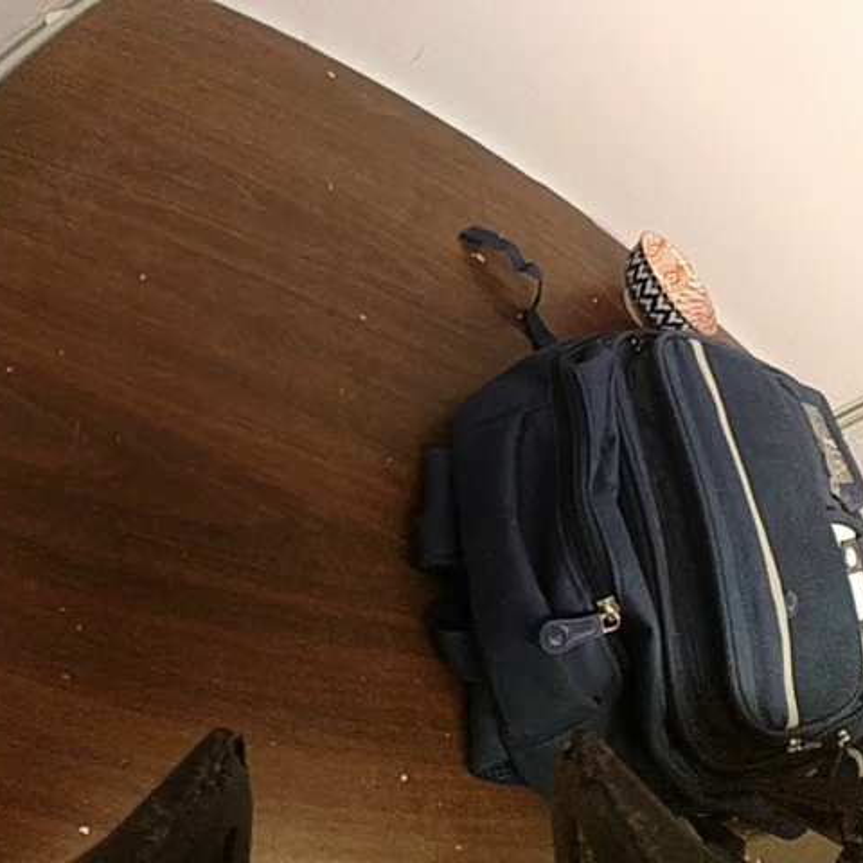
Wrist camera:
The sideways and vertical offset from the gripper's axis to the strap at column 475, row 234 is 2 inches right and 2 inches up.
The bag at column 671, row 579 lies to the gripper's right.
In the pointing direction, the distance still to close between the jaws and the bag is 6 inches.
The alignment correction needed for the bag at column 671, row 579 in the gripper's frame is 5 inches right and 3 inches down.
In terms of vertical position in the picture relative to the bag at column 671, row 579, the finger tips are further down.
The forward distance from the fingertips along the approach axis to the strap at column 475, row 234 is 16 inches.
